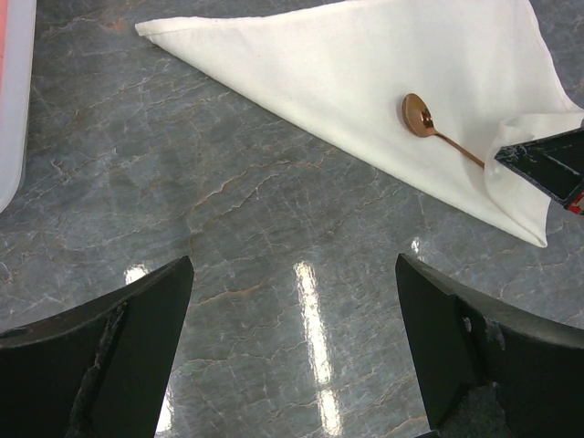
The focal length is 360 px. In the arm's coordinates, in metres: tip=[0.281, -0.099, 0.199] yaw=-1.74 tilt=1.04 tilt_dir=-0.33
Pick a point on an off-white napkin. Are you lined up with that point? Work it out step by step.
Off-white napkin: at (333, 68)
Where the gripper would land if lowered vertically: (241, 268)
Offset right in the picture ≈ 0.091 m
Offset up in the picture ≈ 0.206 m
Picture right, in the arm's axes = (cos(yaw), sin(yaw)) = (cos(-1.74), sin(-1.74)) = (-0.168, -0.986)
Picture up, in the arm's axes = (-sin(yaw), cos(yaw)) = (0.986, -0.168)
Move = offset right × picture right + offset up × picture up = 0.091 × (-0.168, -0.986) + 0.206 × (0.986, -0.168) = (0.188, -0.124) m
Target = tip + move = (0.281, -0.099) + (0.188, -0.124) = (0.469, -0.223) m
Length of the move = √(0.188² + (-0.124)²) = 0.225 m
Lined up (within 0.02 m)? 0.225 ≥ 0.02, so no
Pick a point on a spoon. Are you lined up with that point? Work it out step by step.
Spoon: at (416, 114)
Where the gripper would land if lowered vertically: (241, 268)
Offset right in the picture ≈ 0.176 m
Offset up in the picture ≈ 0.159 m
Picture right, in the arm's axes = (cos(yaw), sin(yaw)) = (cos(-1.74), sin(-1.74)) = (-0.168, -0.986)
Picture up, in the arm's axes = (-sin(yaw), cos(yaw)) = (0.986, -0.168)
Move = offset right × picture right + offset up × picture up = 0.176 × (-0.168, -0.986) + 0.159 × (0.986, -0.168) = (0.127, -0.200) m
Target = tip + move = (0.281, -0.099) + (0.127, -0.200) = (0.408, -0.299) m
Length of the move = √(0.127² + (-0.200)²) = 0.237 m
Lined up (within 0.02 m)? 0.237 ≥ 0.02, so no
